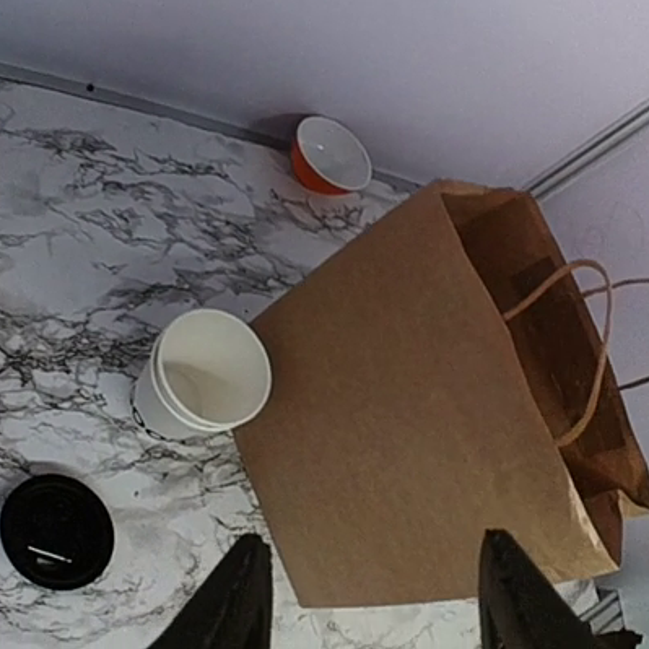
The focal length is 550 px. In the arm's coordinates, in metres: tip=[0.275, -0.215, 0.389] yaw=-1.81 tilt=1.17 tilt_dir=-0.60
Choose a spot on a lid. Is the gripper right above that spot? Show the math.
Lid: pixel (57, 527)
Spot straight below the gripper: (63, 564)
Offset right in the picture ≈ -0.008 m
Offset up in the picture ≈ 0.028 m
Picture right, in the arm's axes = (cos(yaw), sin(yaw)) = (cos(-1.81), sin(-1.81)) = (-0.237, -0.972)
Picture up, in the arm's axes = (-sin(yaw), cos(yaw)) = (0.972, -0.237)
Move = offset right * picture right + offset up * picture up = -0.008 * (-0.237, -0.972) + 0.028 * (0.972, -0.237) = (0.029, 0.001) m
Goal = tip + move = (0.275, -0.215) + (0.029, 0.001) = (0.304, -0.214) m
Distance to move = sqrt(0.029^2 + 0.001^2) = 0.029 m
Lined up (within 0.02 m)? 0.029 >= 0.02, so no
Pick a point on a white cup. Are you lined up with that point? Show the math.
White cup: pixel (205, 381)
Spot straight below the gripper: (63, 564)
Offset right in the picture ≈ 0.090 m
Offset up in the picture ≈ 0.174 m
Picture right, in the arm's axes = (cos(yaw), sin(yaw)) = (cos(-1.81), sin(-1.81)) = (-0.237, -0.972)
Picture up, in the arm's axes = (-sin(yaw), cos(yaw)) = (0.972, -0.237)
Move = offset right * picture right + offset up * picture up = 0.090 * (-0.237, -0.972) + 0.174 * (0.972, -0.237) = (0.148, -0.129) m
Goal = tip + move = (0.275, -0.215) + (0.148, -0.129) = (0.423, -0.344) m
Distance to move = sqrt(0.148^2 + (-0.129)^2) = 0.196 m
Lined up (within 0.02 m)? 0.196 >= 0.02, so no
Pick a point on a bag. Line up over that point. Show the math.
Bag: pixel (409, 435)
Spot straight below the gripper: (63, 564)
Offset right in the picture ≈ 0.165 m
Offset up in the picture ≈ 0.099 m
Picture right, in the arm's axes = (cos(yaw), sin(yaw)) = (cos(-1.81), sin(-1.81)) = (-0.237, -0.972)
Picture up, in the arm's axes = (-sin(yaw), cos(yaw)) = (0.972, -0.237)
Move = offset right * picture right + offset up * picture up = 0.165 * (-0.237, -0.972) + 0.099 * (0.972, -0.237) = (0.057, -0.184) m
Goal = tip + move = (0.275, -0.215) + (0.057, -0.184) = (0.332, -0.399) m
Distance to move = sqrt(0.057^2 + (-0.184)^2) = 0.193 m
Lined up to begin with (within 0.02 m)? 0.193 >= 0.02, so no
